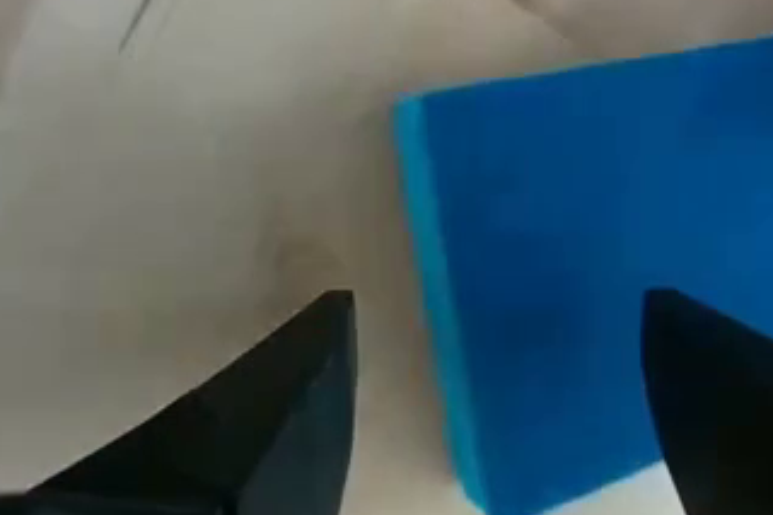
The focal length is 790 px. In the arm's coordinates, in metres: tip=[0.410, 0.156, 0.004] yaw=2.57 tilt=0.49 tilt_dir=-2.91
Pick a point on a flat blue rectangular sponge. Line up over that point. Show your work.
Flat blue rectangular sponge: at (689, 252)
Spot straight below the gripper: (514, 336)
Gap right in the image: about 0.030 m
Gap up in the image: about 0.011 m
Image right, in the arm's axes = (cos(yaw), sin(yaw)) = (cos(2.57), sin(2.57)) = (-0.841, 0.541)
Image up, in the arm's axes = (-sin(yaw), cos(yaw)) = (-0.541, -0.841)
Move = gap right * image right + gap up * image up = 0.030 * (-0.841, 0.541) + 0.011 * (-0.541, -0.841) = (-0.031, 0.007) m
Target = tip + move = (0.410, 0.156) + (-0.031, 0.007) = (0.379, 0.163) m
Distance to move = sqrt((-0.031)^2 + 0.007^2) = 0.032 m
Lined up already (within 0.02 m)? 0.032 >= 0.02, so no
